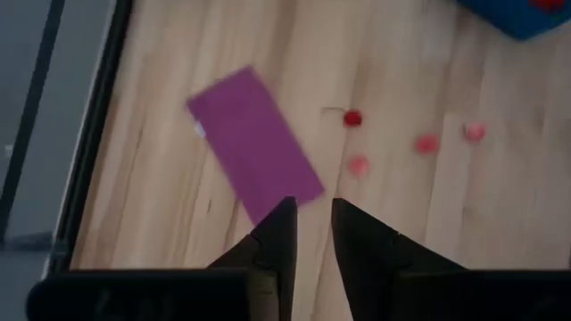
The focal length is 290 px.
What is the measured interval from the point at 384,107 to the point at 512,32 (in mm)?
224

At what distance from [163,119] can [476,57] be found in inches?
19.75

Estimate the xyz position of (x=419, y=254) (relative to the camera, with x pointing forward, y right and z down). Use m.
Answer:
(0.064, 0.030, 0.020)

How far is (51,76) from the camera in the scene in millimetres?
480

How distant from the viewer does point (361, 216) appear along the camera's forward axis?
8.7 cm

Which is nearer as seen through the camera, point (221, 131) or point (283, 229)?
point (283, 229)

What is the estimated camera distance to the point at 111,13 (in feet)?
1.541

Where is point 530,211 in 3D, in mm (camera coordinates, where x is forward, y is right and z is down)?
(413, 351, 70)

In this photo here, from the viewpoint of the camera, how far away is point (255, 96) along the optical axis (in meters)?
0.447

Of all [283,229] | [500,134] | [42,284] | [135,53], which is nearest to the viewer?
[42,284]

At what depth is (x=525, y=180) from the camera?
0.419 meters

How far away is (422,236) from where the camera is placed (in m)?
0.420

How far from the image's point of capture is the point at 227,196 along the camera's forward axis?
44.4cm

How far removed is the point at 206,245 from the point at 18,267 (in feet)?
0.971

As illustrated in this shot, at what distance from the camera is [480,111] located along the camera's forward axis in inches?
17.05

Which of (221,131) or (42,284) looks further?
(221,131)

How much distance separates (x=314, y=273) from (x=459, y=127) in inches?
12.13

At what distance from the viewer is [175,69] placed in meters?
0.471

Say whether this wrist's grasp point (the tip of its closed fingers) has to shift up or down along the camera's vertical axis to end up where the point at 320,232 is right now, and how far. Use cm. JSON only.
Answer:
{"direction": "down", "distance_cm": 8.3}

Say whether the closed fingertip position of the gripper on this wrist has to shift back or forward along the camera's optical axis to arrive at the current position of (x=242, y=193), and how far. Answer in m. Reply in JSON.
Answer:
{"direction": "forward", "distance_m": 0.322}

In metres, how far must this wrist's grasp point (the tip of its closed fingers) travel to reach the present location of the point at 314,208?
0.329

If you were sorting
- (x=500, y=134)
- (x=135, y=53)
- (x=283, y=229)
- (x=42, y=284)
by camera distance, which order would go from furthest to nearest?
(x=135, y=53)
(x=500, y=134)
(x=283, y=229)
(x=42, y=284)

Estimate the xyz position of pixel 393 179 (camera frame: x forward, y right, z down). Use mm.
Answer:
(431, 159, 24)

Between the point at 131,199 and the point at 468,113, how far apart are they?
538 millimetres

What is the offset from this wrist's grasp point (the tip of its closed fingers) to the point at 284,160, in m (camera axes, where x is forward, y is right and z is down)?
(0.328, -0.015, -0.023)

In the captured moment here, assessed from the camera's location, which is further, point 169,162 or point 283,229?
point 169,162

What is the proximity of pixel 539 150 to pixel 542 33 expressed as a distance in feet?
0.601
